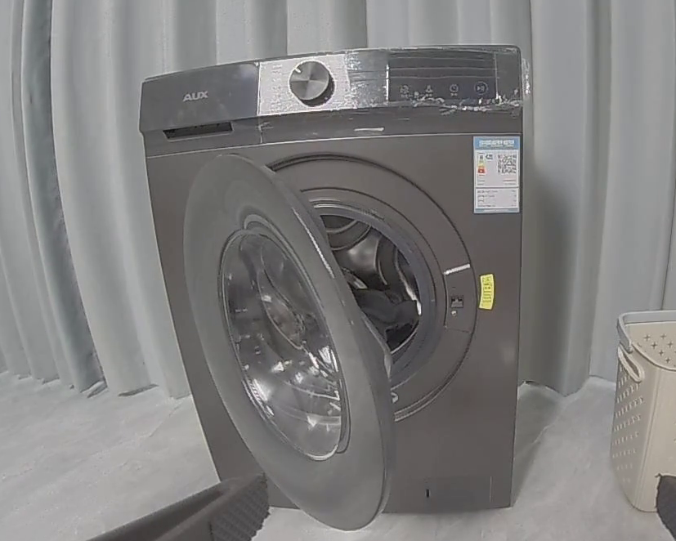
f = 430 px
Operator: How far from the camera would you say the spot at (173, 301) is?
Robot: 29.1 in
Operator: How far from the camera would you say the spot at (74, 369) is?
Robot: 52.8 in
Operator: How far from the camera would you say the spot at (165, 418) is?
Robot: 48.9 in
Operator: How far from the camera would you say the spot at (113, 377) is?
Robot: 53.1 in
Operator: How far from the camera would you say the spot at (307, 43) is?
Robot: 40.1 in
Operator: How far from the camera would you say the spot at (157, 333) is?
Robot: 50.2 in
